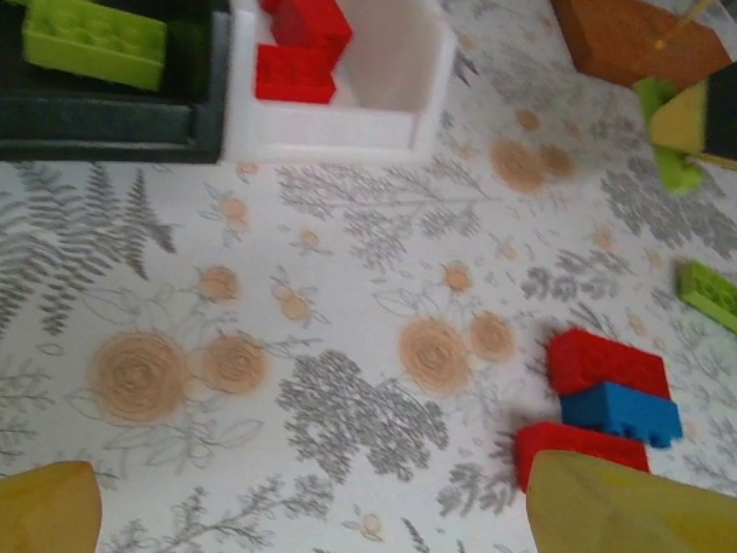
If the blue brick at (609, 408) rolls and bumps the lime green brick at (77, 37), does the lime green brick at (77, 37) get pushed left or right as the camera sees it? left
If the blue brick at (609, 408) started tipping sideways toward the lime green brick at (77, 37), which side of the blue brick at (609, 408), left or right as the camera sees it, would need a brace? left
